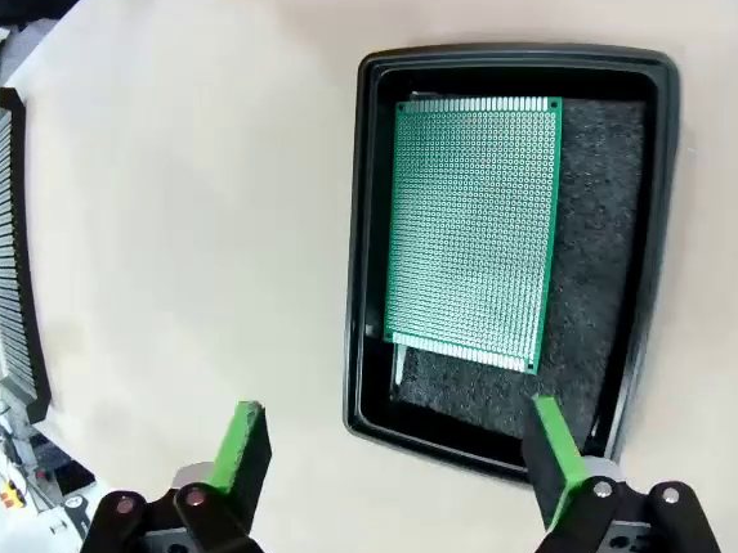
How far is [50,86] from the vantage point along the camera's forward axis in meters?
0.448

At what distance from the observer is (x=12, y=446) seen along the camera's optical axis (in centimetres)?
138.3

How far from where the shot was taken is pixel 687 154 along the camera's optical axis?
159 millimetres

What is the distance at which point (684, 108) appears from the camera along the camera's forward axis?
0.511 ft

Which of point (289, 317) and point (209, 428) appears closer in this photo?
point (289, 317)

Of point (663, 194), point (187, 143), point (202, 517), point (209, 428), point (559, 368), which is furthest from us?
point (209, 428)

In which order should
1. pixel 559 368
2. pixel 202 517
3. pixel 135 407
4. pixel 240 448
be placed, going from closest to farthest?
pixel 202 517 < pixel 240 448 < pixel 559 368 < pixel 135 407

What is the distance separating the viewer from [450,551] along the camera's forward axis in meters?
0.250

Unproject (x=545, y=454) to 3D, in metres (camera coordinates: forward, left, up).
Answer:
(0.107, -0.045, -0.046)

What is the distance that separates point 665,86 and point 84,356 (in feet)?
1.868

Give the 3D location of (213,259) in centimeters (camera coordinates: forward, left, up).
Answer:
(31.4, 11.0, 1.2)

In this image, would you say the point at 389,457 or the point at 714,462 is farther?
the point at 389,457

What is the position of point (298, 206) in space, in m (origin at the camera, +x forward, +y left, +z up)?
(0.268, 0.042, 0.041)

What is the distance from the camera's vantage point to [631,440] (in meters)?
0.188

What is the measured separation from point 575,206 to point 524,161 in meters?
0.029

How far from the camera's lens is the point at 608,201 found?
0.564 feet

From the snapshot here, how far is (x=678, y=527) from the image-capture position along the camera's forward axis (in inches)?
2.74

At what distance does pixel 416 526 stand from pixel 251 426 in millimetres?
191

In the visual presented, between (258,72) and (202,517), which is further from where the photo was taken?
(258,72)

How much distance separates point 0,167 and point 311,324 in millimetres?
611

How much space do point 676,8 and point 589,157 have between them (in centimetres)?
8.6

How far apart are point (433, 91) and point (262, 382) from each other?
0.707 ft

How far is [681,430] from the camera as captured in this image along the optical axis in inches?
6.86
